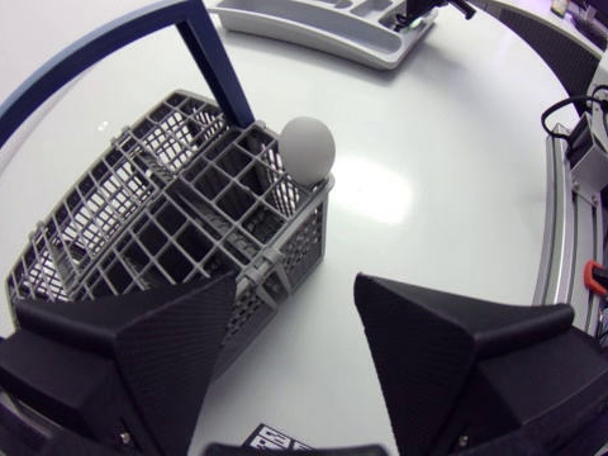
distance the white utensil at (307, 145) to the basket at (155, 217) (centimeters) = 9
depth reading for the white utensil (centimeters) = 13
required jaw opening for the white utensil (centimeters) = 3
